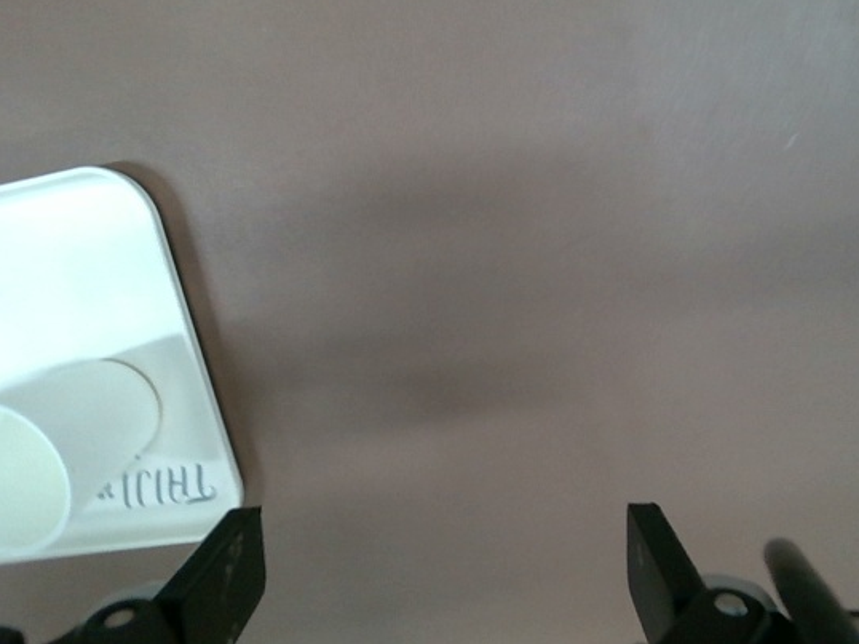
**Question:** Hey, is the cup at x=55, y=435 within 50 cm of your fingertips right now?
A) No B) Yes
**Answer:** B

